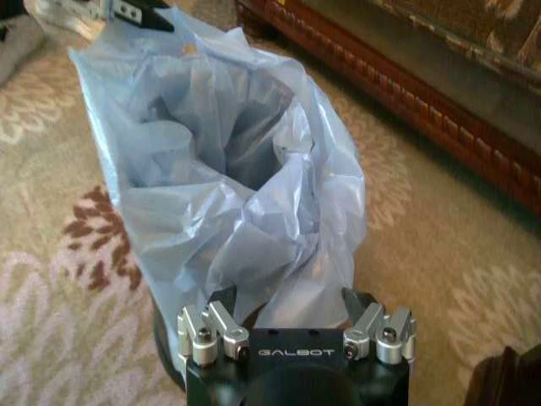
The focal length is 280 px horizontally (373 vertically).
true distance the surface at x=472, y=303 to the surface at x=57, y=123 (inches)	37.6
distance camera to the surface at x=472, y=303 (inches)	21.9
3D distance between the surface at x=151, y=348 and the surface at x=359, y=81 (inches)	28.1
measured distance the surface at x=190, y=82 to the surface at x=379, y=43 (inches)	24.0
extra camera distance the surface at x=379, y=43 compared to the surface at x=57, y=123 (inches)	3.7
